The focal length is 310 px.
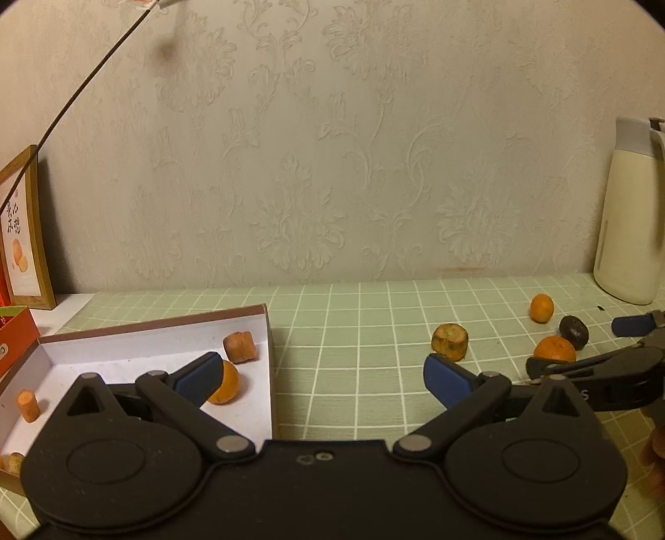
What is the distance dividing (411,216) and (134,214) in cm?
45.5

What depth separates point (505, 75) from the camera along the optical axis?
0.31m

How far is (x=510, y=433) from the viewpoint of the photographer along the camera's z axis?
0.06 metres

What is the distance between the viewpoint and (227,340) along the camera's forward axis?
289 mm

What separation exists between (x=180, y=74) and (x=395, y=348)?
481mm

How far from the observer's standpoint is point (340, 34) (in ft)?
1.05

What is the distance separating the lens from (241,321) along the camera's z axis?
1.030 ft

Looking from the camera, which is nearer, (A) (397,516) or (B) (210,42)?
(A) (397,516)

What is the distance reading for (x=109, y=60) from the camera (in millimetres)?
332

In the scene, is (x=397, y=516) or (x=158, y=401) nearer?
(x=397, y=516)

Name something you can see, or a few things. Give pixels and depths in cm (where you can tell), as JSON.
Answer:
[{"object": "green checked cloth", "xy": [353, 316], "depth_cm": 36.2}, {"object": "carrot chunk", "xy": [240, 347], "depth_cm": 28.6}, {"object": "brown box", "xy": [269, 353]}, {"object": "red carton", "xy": [17, 337]}, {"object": "orange", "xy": [227, 382]}]

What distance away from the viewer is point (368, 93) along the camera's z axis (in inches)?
13.95

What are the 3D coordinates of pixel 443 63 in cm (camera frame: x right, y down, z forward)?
(15.8, -29.6, 32.2)

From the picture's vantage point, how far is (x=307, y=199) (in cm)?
42.5

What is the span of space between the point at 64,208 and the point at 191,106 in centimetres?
37.1

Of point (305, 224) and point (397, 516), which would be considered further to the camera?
point (305, 224)

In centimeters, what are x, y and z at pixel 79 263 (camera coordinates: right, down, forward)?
(-53.1, -4.0, 50.8)

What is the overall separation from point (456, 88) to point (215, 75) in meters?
0.34
